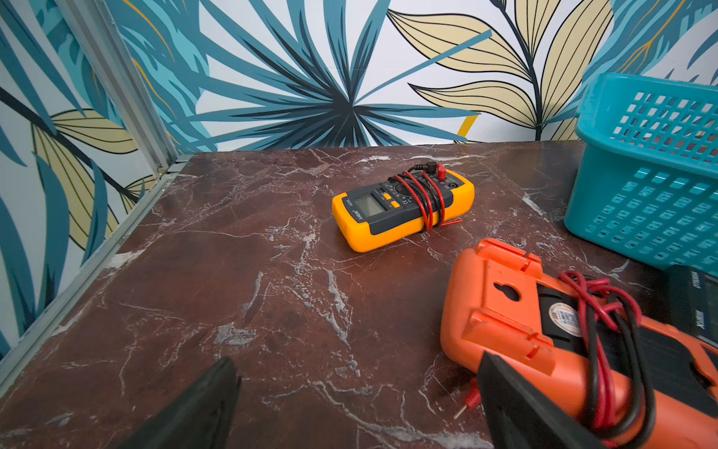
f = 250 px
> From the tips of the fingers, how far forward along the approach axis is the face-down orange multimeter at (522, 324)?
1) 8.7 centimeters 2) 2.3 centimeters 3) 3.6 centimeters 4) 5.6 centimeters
3
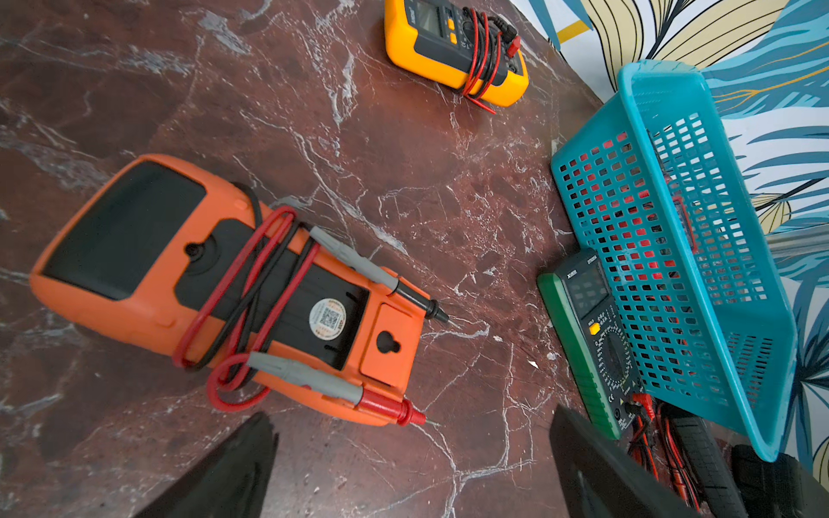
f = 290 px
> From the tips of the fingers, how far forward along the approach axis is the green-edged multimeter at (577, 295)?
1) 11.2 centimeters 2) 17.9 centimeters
2
